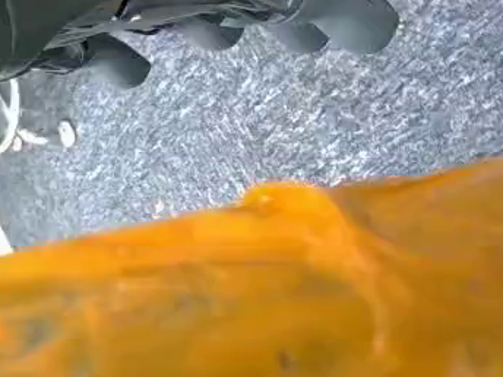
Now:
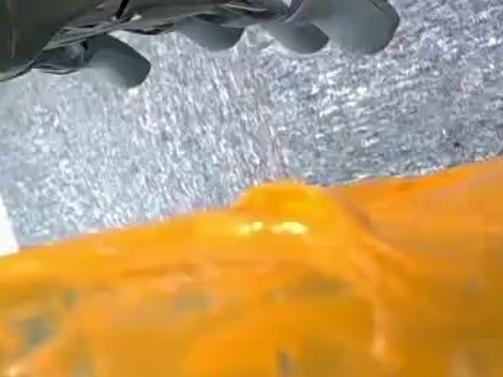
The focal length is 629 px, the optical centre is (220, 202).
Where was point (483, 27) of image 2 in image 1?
[454, 68]
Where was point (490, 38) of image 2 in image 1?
[464, 77]
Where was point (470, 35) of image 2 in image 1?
[445, 79]
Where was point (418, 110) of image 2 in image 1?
[418, 158]
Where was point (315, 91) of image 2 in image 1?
[321, 164]
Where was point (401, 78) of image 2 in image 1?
[395, 133]
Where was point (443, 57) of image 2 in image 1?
[427, 105]
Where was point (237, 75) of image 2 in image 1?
[249, 167]
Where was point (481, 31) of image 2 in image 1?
[454, 73]
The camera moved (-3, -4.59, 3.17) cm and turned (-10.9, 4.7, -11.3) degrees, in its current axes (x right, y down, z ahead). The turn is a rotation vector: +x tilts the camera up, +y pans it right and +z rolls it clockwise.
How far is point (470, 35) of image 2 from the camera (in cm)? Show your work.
Match in image 1: (445, 79)
Lens distortion: small
Without the rotation = (445, 79) rotated by (10.9, -4.7, 11.3) degrees = (430, -2)
Parallax in x = 430 - 470 = -40 px
Pixels from centre = 430 - 220 = 210 px
Depth = (focal length * move right - pixels from centre * move ahead) / parallax = (629 * (-3) - 210 * 3.17) / (-40) = (-1887 - 665.7) / (-40) = -2552.7 / (-40) = 63.8 cm
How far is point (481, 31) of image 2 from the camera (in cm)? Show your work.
Match in image 1: (454, 73)
Lens distortion: small
Without the rotation = (454, 73) rotated by (10.9, -4.7, 11.3) degrees = (440, -6)
Parallax in x = 440 - 481 = -41 px
Pixels from centre = 440 - 220 = 220 px
Depth = (focal length * move right - pixels from centre * move ahead) / parallax = (629 * (-3) - 220 * 3.17) / (-41) = (-1887 - 697.4) / (-41) = -2584.4 / (-41) = 63.0 cm
